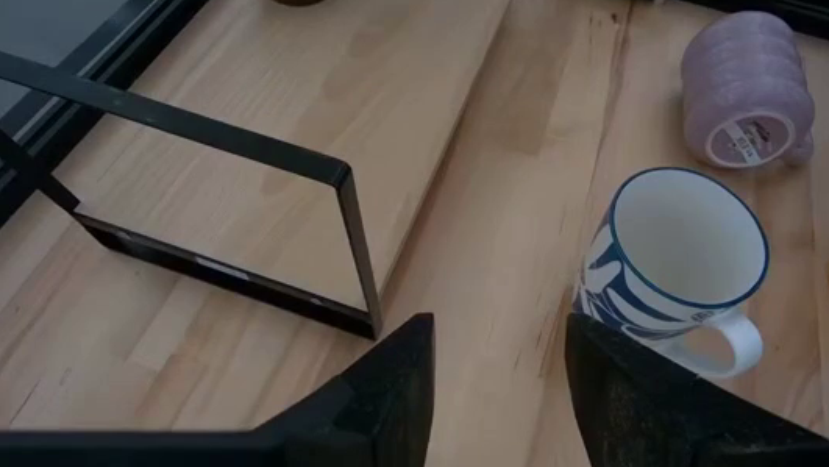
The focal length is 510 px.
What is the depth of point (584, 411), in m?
0.09
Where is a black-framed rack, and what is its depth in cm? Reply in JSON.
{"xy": [189, 125], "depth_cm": 17.8}
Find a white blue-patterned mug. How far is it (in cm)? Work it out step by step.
Pixel: (675, 266)
Endpoints: (601, 224), (746, 297)
Apparent span = sqrt((746 - 601)**2 + (297 - 224)**2) = 162 px
Physical span ~ 7.9 cm
Depth = focal length * physical span / apparent span = 510 * 7.9 / 162 = 24.9 cm
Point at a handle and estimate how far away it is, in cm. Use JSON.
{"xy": [731, 324], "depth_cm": 25.0}
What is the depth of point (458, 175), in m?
0.40
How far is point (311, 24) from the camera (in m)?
0.41
